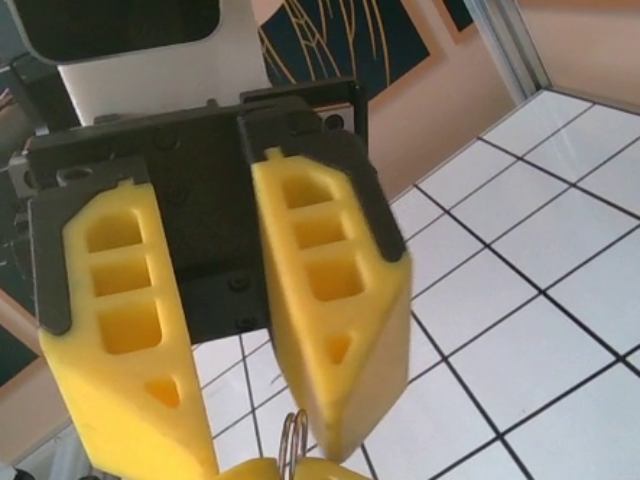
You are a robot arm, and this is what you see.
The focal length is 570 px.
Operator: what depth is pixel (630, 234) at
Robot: approx. 49.5 cm
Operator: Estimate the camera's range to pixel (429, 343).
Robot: approx. 53.4 cm
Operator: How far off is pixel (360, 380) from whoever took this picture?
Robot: approx. 9.8 cm
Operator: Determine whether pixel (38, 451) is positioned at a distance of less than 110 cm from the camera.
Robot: yep
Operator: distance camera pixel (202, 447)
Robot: approx. 8.7 cm
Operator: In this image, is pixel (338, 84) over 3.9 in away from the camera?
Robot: yep
